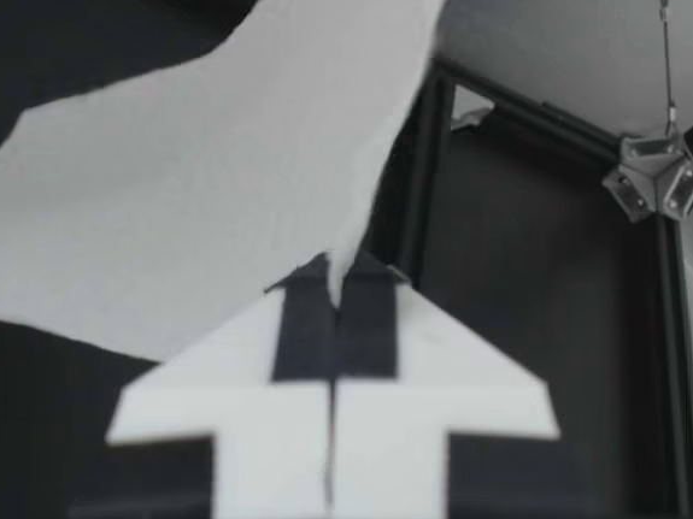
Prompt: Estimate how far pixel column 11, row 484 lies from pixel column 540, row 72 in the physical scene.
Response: roughly 18.7 inches

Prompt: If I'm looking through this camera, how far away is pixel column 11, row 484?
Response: Pixel column 11, row 484 sits about 11.0 inches away.

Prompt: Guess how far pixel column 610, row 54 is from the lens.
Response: I'd say 22.8 inches.

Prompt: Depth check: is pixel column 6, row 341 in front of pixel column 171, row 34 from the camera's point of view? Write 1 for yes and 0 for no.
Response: 1

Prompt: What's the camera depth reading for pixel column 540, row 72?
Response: About 23.4 inches from the camera.

